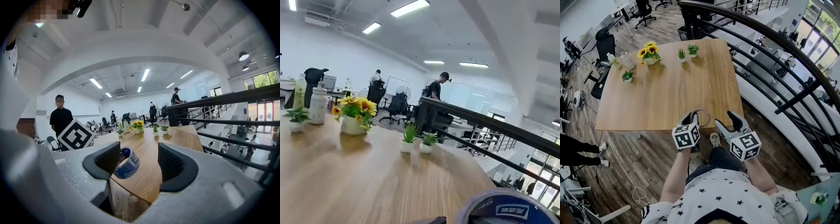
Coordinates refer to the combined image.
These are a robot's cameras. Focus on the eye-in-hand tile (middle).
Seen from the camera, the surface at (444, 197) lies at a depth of 0.294 m.
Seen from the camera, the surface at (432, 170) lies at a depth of 0.442 m.
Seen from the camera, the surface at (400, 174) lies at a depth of 0.373 m.
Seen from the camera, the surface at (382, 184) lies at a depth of 0.307 m.
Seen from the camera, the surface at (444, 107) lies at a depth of 1.127 m.
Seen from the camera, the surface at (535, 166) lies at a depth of 4.215 m.
